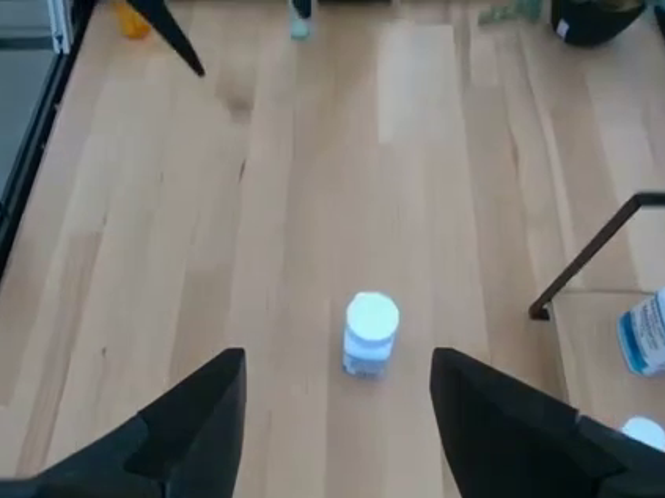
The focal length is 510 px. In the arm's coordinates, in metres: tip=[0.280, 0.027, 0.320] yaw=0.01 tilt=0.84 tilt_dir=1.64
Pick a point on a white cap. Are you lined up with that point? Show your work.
White cap: at (640, 423)
Going straight down, the gripper lands at: (329, 496)
Offset right in the picture ≈ 0.193 m
Offset up in the picture ≈ 0.032 m
Picture right, in the arm's axes = (cos(yaw), sin(yaw)) = (cos(0.01), sin(0.01)) = (1.000, 0.010)
Picture up, in the arm's axes = (-sin(yaw), cos(yaw)) = (-0.010, 1.000)
Move = offset right × picture right + offset up × picture up = 0.193 × (1.000, 0.010) + 0.032 × (-0.010, 1.000) = (0.193, 0.034) m
Goal = tip + move = (0.280, 0.027) + (0.193, 0.034) = (0.473, 0.061) m
Distance to move = √(0.193² + 0.034²) = 0.196 m
Lined up (within 0.02 m)? 0.196 ≥ 0.02, so no
